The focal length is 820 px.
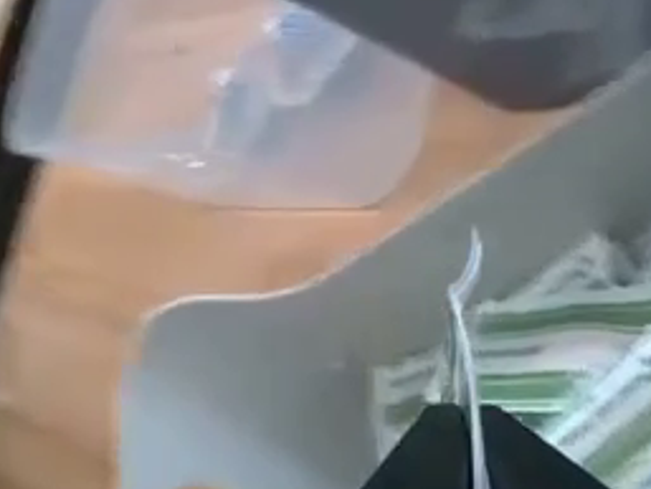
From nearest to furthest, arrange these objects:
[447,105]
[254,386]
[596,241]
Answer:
[596,241], [254,386], [447,105]

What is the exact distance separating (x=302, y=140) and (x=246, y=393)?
0.128 metres

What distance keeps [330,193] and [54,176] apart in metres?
0.247

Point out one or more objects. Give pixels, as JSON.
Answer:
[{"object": "thin green-and-white strip packet", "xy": [462, 345]}]

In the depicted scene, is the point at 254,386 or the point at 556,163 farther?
the point at 254,386

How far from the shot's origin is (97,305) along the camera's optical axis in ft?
1.339

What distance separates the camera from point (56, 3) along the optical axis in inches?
12.64

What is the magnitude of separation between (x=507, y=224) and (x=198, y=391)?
3.63 inches

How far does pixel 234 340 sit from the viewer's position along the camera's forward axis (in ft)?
0.720

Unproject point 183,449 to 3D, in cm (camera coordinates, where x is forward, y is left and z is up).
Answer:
(21.3, 3.7, -5.4)

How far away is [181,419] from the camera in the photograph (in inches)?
8.46

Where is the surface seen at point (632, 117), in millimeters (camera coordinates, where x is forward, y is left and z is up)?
(167, -64, 26)

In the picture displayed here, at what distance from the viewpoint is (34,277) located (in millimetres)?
472

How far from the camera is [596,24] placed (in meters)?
0.190

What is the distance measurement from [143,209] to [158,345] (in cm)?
19.7

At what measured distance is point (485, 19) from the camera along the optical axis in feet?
0.665

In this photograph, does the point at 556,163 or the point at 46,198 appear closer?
the point at 556,163

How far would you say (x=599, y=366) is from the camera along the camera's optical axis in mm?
174
